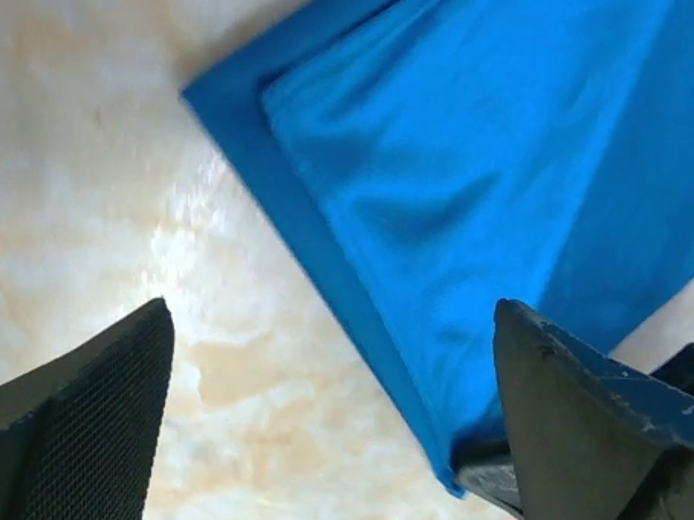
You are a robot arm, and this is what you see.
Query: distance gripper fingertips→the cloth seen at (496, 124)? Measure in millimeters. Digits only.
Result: 122
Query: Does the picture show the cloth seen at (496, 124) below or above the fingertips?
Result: above
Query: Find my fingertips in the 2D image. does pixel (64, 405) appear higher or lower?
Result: lower
